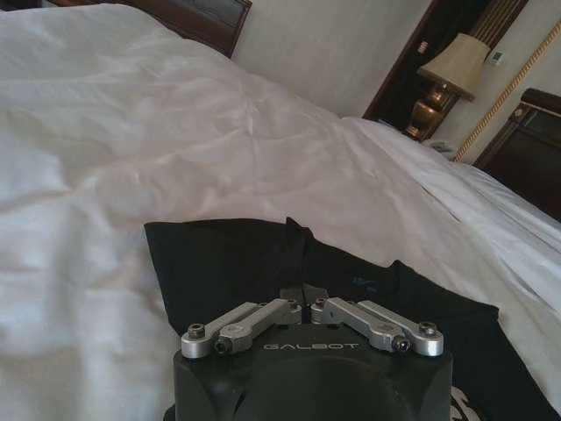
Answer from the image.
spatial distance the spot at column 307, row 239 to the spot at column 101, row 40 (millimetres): 695
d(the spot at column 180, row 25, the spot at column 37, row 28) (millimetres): 2389
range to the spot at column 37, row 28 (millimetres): 603
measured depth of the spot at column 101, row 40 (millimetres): 770
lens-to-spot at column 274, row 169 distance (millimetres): 606
